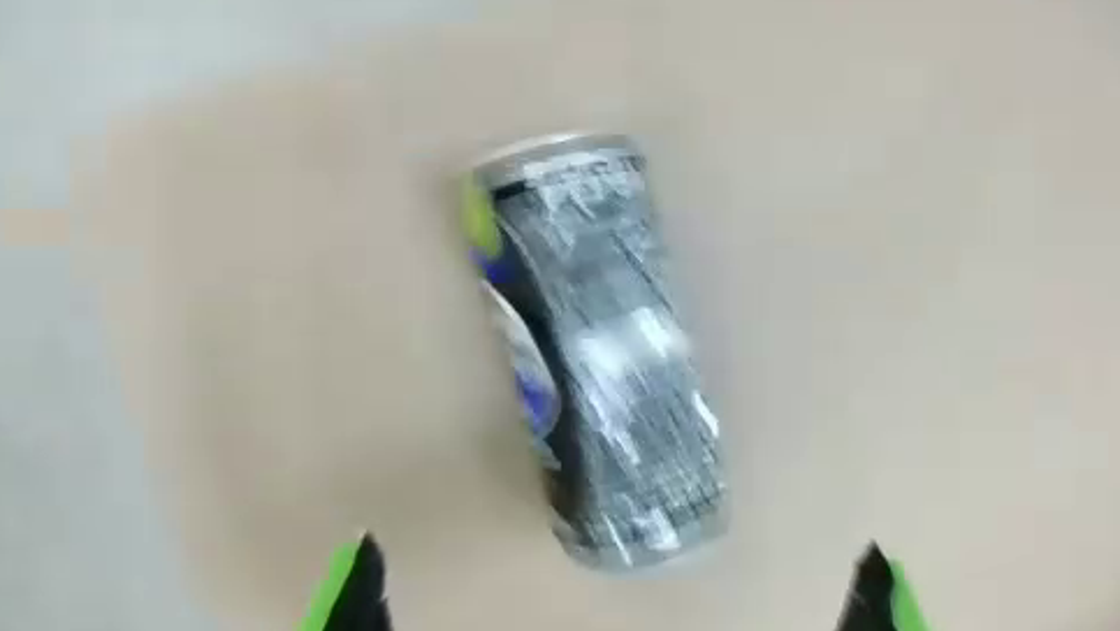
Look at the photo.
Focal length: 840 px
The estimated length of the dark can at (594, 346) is 118 mm.
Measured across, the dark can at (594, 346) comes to 48 mm.
